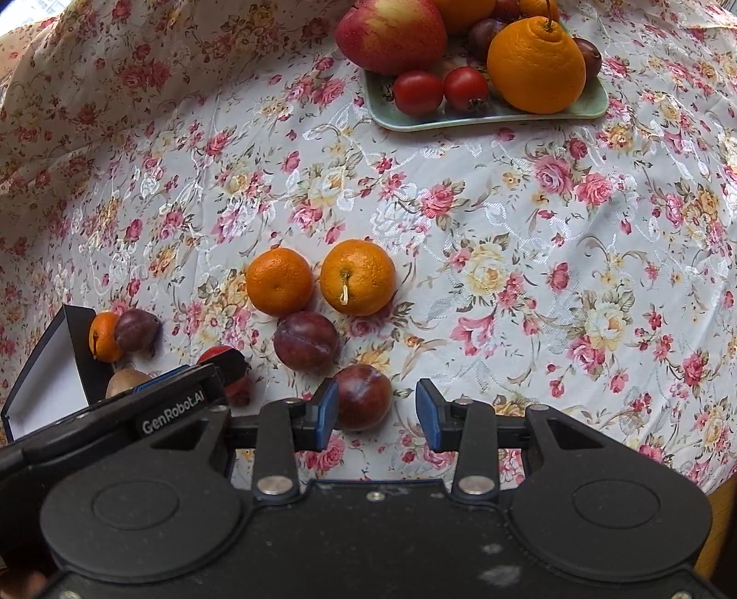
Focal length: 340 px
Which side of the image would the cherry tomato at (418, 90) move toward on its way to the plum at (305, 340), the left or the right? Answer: left
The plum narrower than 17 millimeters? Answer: no
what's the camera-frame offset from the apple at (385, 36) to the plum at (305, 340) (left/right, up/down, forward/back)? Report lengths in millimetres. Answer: 43 millimeters left, then 182 millimeters down, then 16 millimeters forward
